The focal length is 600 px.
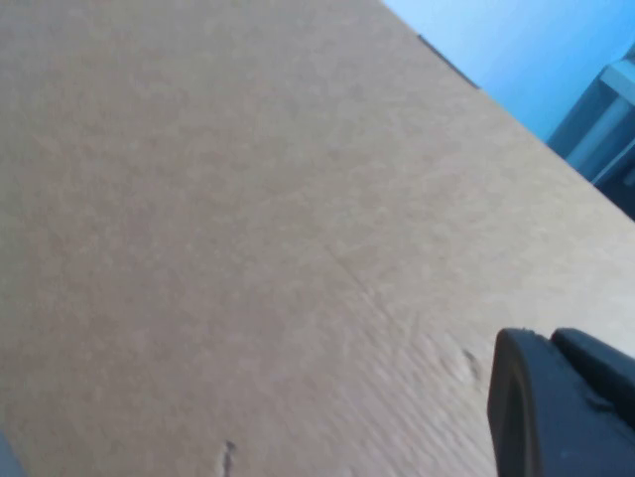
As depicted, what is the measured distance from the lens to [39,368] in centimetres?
16.5

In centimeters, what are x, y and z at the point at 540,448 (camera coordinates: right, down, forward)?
(2.8, 2.6, 7.8)

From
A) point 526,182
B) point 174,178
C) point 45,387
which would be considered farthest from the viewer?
point 526,182

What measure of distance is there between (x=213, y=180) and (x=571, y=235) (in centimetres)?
15.9

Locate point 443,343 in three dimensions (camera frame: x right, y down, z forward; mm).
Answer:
(43, 35, 212)

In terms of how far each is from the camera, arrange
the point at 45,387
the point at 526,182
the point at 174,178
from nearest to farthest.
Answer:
1. the point at 45,387
2. the point at 174,178
3. the point at 526,182

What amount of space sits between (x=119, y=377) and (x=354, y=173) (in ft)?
0.416

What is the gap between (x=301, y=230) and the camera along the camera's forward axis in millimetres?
222

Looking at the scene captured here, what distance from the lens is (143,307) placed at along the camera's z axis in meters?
0.183

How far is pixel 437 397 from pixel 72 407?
111 millimetres

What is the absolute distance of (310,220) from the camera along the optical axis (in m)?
0.227

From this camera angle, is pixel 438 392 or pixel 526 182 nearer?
pixel 438 392

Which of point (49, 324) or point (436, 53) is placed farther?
point (436, 53)

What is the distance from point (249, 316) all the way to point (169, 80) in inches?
4.43

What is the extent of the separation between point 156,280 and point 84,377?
0.121 feet

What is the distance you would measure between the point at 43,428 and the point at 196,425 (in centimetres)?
3.9

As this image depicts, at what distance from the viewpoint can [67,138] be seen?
21.4 cm

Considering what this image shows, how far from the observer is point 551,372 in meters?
0.097

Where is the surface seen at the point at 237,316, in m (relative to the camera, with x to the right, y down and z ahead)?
(-0.026, 0.023, 0.192)

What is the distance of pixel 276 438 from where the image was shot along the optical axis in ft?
0.568

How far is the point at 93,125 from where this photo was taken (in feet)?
0.725

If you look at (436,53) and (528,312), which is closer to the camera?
(528,312)

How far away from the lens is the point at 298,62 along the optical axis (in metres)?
0.285
